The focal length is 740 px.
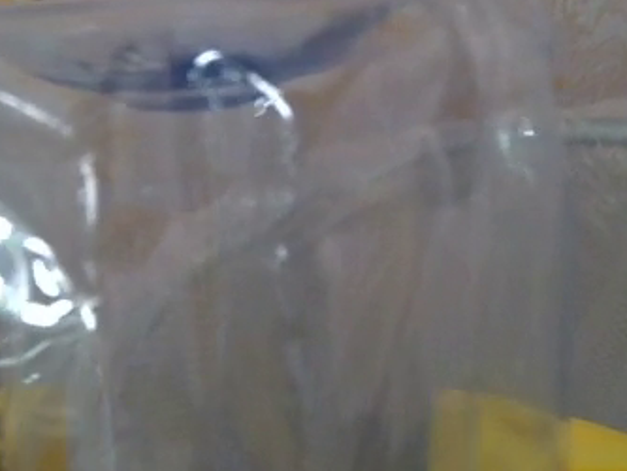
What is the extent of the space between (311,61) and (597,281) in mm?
107

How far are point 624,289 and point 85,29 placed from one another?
17.2cm

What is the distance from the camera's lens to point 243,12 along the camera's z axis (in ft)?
0.653

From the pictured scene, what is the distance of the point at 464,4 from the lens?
0.238 meters

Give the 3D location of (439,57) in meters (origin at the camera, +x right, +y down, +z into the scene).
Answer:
(0.041, -0.058, 0.240)

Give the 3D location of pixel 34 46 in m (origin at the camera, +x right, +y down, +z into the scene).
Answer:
(-0.070, -0.047, 0.175)

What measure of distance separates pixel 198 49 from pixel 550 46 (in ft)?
0.439

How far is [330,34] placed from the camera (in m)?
0.217

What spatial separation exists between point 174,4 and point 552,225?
122 mm

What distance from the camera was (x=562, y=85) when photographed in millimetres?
295

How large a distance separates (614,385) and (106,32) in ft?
0.658

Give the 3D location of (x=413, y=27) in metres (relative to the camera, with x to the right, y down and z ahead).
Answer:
(0.031, -0.066, 0.233)

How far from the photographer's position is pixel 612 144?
19.8cm

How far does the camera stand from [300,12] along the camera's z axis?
208mm

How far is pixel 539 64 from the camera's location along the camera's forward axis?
0.262 metres

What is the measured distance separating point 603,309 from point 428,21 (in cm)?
10.4

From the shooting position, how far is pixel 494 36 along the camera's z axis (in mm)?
250

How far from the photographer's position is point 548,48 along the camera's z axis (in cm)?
26.3
